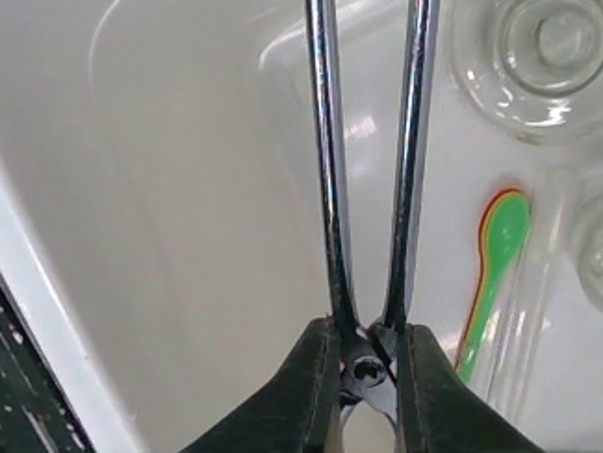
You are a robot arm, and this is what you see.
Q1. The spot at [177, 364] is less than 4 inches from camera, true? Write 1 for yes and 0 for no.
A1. 0

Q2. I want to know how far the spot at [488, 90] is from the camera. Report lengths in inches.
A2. 12.5 inches.

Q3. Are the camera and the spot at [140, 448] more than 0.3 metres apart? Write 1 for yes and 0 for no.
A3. 0

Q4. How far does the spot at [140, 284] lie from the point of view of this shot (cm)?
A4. 20.8 centimetres.

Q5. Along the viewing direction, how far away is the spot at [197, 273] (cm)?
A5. 23.7 centimetres.

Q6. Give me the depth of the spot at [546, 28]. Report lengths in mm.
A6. 307 millimetres.

